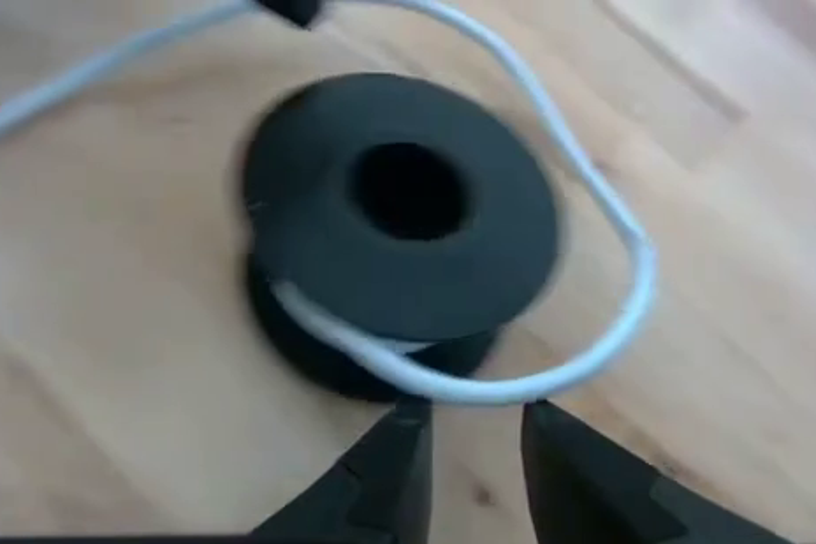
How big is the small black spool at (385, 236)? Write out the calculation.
True span ≈ 6.1 cm
Opposite edges: (252, 247), (556, 222)
Span in pixels = √((556 − 252)² + (247 − 222)²) = 305 px
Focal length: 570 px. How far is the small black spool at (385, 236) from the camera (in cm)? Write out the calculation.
Distance from the camera = focal length × true span / span in pixels = 570 × 6.1 / 305 = 11.4 cm
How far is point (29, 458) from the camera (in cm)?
11.5
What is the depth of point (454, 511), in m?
0.128
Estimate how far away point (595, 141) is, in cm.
18.3
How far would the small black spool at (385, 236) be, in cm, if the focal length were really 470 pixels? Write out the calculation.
Distance from the camera = focal length × true span / span in pixels = 470 × 6.1 / 305 = 9.4 cm
